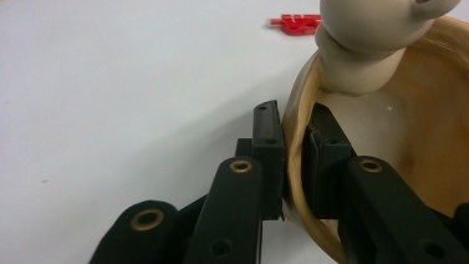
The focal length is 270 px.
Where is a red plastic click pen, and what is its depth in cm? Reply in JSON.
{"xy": [299, 24], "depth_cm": 21.3}
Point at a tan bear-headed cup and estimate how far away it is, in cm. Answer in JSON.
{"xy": [441, 123], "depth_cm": 11.5}
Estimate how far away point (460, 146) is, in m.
0.11
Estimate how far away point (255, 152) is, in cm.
7.9
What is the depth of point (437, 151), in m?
0.12
